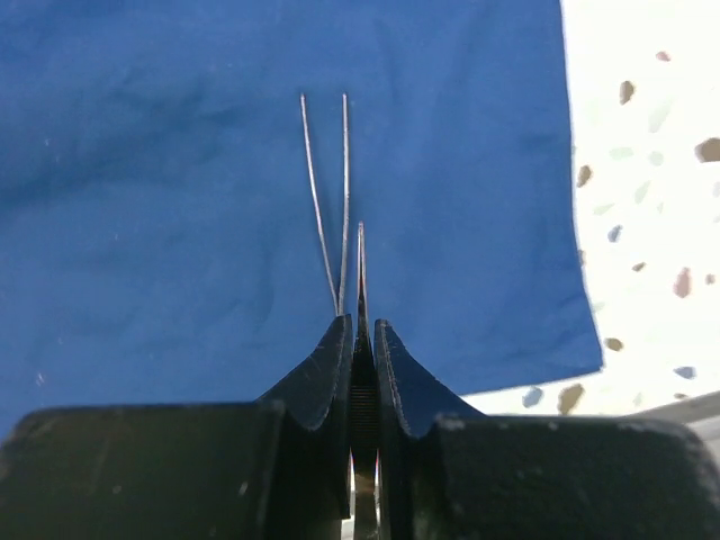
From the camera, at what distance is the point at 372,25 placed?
0.21 m

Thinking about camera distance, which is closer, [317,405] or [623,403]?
[317,405]

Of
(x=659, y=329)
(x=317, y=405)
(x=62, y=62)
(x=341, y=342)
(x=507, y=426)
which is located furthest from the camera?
(x=659, y=329)

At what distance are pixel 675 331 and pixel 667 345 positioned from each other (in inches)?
0.42

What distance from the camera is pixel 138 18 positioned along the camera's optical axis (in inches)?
7.85

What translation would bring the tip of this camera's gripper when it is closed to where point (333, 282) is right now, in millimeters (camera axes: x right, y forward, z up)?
(-18, 95, 15)

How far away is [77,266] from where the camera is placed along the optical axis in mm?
232

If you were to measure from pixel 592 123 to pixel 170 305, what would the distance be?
0.831ft

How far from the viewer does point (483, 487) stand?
30 mm

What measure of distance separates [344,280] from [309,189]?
0.172 feet

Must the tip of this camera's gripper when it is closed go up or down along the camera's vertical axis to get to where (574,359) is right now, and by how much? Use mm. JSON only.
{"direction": "down", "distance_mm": 28}

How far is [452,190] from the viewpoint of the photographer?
234 mm

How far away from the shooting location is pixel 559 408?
0.29 m

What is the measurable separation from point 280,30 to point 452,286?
15.5cm

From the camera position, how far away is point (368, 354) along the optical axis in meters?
0.12

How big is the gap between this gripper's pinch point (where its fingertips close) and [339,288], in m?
0.10

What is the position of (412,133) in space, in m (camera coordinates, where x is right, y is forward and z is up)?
(0.022, 0.224, 0.073)

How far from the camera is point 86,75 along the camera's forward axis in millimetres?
202

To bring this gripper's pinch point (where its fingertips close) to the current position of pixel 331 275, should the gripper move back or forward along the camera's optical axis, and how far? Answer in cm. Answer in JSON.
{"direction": "forward", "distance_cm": 9.4}

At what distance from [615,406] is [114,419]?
0.33 metres

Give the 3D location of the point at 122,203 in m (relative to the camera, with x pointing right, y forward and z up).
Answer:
(-0.126, 0.224, 0.038)

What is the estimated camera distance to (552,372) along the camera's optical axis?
248 millimetres

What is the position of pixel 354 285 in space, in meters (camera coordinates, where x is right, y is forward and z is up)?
(-0.008, 0.245, -0.005)

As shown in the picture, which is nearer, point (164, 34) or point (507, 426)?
point (507, 426)

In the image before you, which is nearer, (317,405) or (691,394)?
(317,405)

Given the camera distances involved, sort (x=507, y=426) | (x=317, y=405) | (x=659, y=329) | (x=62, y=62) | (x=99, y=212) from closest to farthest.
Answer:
1. (x=507, y=426)
2. (x=317, y=405)
3. (x=62, y=62)
4. (x=99, y=212)
5. (x=659, y=329)
